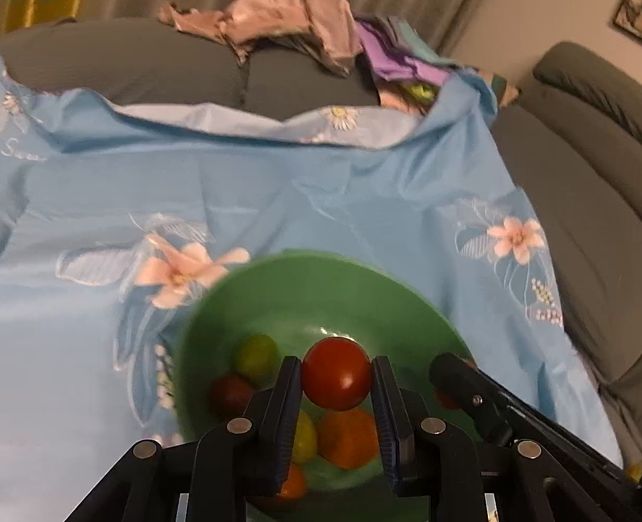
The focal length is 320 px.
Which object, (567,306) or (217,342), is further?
(567,306)

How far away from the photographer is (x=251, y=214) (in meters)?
0.378

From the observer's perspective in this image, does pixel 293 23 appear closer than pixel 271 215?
No

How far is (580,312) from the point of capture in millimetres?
480

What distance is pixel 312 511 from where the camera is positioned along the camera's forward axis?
0.509 ft

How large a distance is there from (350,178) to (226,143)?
0.698ft

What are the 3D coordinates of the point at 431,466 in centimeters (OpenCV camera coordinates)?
(2.7, 5.1, 6.5)

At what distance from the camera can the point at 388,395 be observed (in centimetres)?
9.3

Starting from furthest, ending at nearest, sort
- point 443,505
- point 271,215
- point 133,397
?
point 271,215, point 133,397, point 443,505

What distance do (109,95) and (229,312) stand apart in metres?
0.416

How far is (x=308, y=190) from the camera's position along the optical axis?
1.408ft

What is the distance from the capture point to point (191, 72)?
16.91 inches

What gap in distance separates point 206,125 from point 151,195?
0.174m

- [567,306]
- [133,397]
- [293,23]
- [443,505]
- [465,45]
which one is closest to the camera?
[443,505]

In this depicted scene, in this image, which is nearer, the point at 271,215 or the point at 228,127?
the point at 271,215

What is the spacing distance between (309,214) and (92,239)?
0.876 feet

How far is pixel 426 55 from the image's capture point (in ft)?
1.662

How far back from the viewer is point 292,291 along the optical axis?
0.252m

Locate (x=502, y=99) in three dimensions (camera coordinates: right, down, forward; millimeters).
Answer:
(544, -507, 780)

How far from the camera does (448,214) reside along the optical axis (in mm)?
567

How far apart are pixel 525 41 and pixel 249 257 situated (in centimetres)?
132.8

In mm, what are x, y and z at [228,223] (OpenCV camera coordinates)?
(-105, -43, 353)

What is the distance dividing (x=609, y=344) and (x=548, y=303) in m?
0.234
